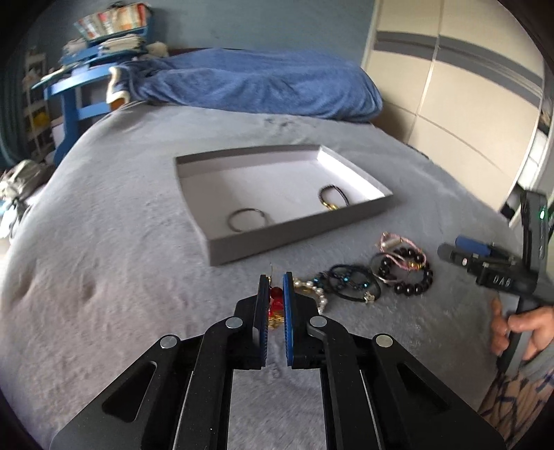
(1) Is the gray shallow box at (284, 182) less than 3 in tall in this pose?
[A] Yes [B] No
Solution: A
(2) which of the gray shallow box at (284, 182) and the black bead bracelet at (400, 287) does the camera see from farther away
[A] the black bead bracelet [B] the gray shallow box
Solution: B
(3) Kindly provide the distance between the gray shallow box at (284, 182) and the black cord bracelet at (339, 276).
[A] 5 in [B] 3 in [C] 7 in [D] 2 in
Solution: C
